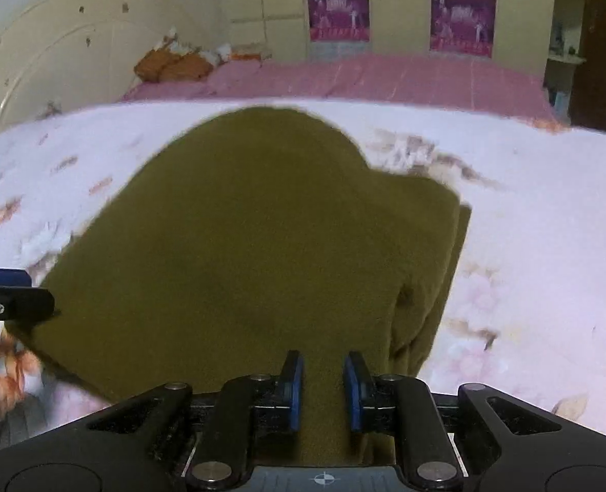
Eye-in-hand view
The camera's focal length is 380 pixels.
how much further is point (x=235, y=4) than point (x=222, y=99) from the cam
1.9 feet

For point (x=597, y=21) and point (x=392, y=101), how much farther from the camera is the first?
1.3 feet

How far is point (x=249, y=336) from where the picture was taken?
0.5 feet

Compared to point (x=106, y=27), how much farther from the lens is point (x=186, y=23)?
1.6 feet

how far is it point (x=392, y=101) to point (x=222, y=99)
2.3 feet

